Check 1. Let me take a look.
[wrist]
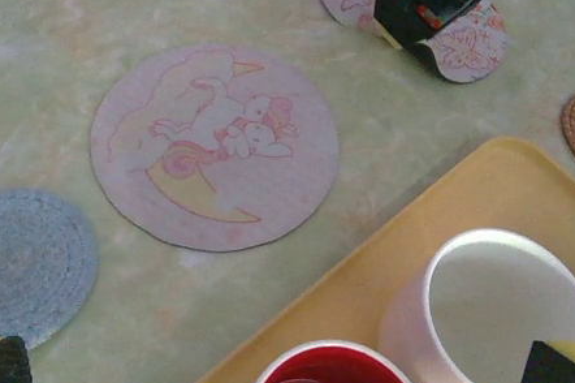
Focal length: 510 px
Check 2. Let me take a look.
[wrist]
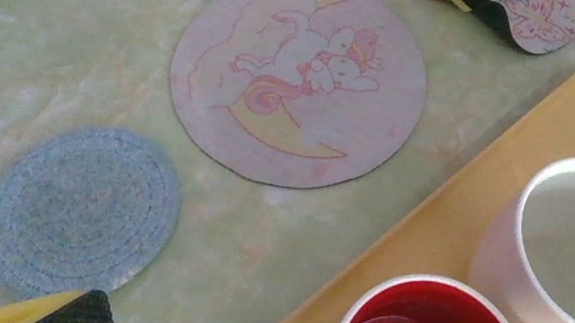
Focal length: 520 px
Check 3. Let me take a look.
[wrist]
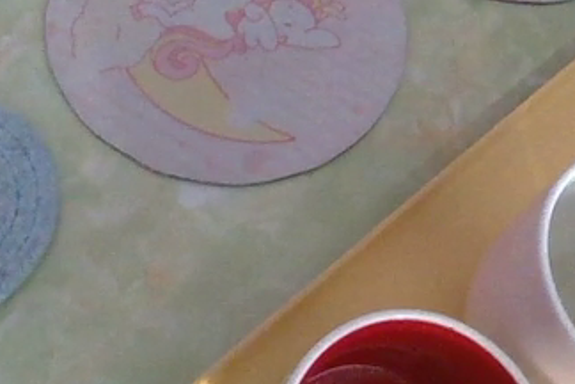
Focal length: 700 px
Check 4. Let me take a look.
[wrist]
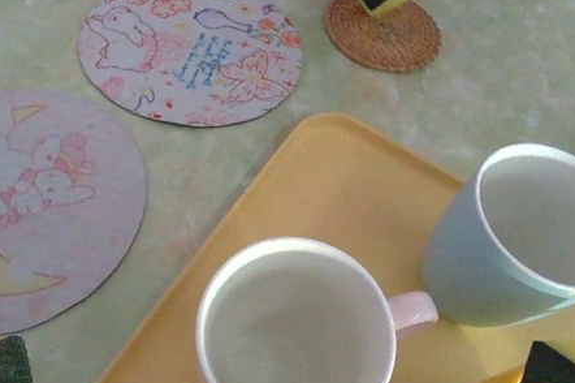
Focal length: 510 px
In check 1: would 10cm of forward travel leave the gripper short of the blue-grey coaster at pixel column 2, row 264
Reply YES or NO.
YES
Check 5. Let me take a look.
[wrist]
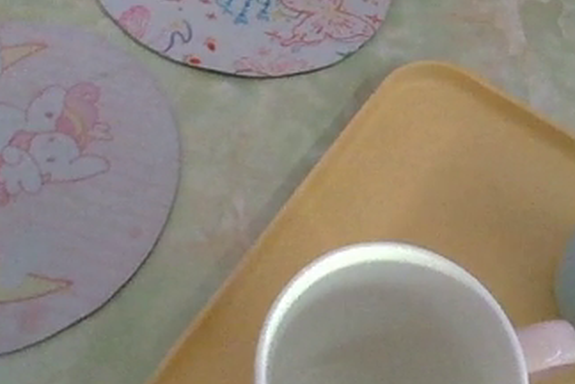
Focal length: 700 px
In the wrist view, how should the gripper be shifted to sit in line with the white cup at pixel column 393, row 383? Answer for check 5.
right 3.2cm, down 16.2cm
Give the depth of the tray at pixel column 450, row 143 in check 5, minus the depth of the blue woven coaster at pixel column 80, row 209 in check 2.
7.5cm
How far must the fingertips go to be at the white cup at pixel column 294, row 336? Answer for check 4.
21.0cm
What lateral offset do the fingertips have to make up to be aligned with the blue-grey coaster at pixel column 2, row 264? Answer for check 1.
left 16.2cm
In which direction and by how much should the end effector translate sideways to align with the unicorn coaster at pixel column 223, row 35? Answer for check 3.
left 4.8cm
